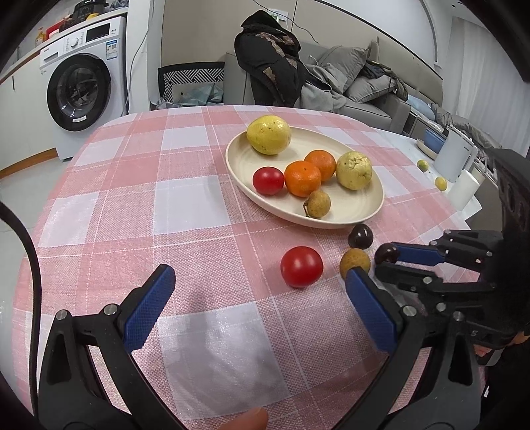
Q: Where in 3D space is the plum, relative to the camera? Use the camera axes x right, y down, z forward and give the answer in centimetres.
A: (10.8, 3.9, 14.6)
